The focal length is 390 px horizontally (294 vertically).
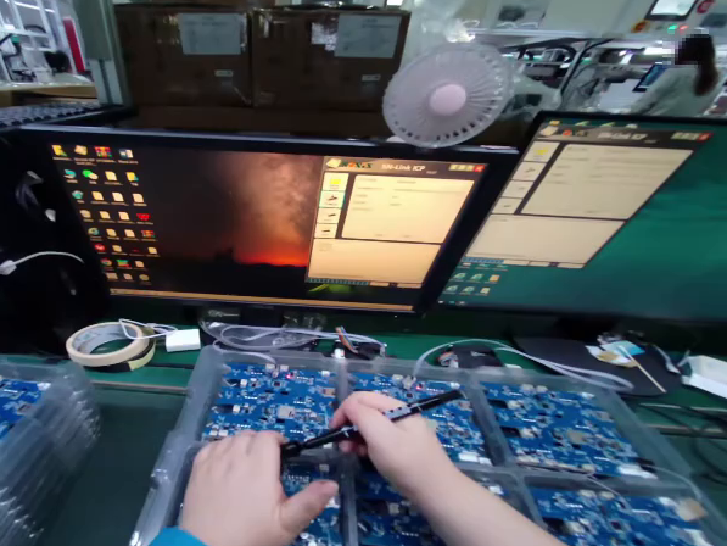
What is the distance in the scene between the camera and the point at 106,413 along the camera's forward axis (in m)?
0.377

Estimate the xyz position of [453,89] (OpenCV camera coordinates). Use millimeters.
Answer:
(65, -188, 328)

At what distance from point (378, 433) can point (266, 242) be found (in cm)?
28.1

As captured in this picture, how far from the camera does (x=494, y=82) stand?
1.096ft

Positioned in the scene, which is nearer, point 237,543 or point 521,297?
point 237,543

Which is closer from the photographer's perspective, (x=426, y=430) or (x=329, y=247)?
(x=426, y=430)

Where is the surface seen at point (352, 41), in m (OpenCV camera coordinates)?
(-0.025, -0.510, 0.669)

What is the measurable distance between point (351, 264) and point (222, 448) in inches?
11.50

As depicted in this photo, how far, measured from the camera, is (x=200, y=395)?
37.6 cm

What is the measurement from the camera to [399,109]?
0.335 m

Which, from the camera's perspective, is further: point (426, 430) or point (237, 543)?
point (426, 430)

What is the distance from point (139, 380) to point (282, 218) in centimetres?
33.1

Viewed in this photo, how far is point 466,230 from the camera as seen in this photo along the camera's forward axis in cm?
45.7

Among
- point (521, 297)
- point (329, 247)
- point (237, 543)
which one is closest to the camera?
point (237, 543)

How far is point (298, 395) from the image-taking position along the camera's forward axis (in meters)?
0.417

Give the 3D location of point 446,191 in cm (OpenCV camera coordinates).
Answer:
(7.6, -10.6, 41.3)

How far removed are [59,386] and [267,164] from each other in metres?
0.344

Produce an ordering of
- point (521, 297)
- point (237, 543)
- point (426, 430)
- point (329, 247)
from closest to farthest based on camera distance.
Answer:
point (237, 543) < point (426, 430) < point (329, 247) < point (521, 297)

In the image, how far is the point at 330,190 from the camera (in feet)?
1.295

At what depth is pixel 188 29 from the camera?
606mm

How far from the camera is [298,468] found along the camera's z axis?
34.4 cm

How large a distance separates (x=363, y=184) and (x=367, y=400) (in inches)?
10.34

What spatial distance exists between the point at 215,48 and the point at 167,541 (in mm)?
856
